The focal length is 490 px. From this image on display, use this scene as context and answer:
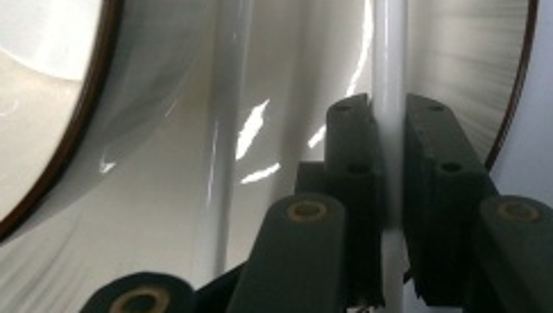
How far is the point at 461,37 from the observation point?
99 millimetres

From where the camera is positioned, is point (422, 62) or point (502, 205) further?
point (422, 62)

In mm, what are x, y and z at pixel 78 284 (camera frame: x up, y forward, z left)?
(-36, 146, 54)

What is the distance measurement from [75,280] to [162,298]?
0.303 feet

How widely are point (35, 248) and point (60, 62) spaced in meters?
0.06

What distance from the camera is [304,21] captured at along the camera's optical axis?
118 mm

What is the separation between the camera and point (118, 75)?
0.208 feet

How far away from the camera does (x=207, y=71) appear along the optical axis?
129 millimetres

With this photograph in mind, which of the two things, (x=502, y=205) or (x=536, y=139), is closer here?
(x=502, y=205)

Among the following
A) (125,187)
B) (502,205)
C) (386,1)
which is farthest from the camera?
(125,187)

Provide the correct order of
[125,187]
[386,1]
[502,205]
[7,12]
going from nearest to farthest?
1. [502,205]
2. [386,1]
3. [7,12]
4. [125,187]

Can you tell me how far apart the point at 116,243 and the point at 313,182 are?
0.08 metres

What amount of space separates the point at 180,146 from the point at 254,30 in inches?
1.47

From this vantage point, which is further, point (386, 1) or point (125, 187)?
point (125, 187)

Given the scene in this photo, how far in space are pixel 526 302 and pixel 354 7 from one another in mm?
78

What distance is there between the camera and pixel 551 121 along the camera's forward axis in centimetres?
11.0

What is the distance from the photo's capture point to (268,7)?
0.12 metres

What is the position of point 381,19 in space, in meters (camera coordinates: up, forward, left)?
(0.027, 0.095, -0.021)

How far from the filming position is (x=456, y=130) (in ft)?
0.30

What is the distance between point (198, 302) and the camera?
0.07 m

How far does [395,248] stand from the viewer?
9.6cm

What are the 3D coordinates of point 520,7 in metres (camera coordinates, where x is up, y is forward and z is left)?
(0.027, 0.082, -0.044)

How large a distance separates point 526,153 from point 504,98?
0.112ft
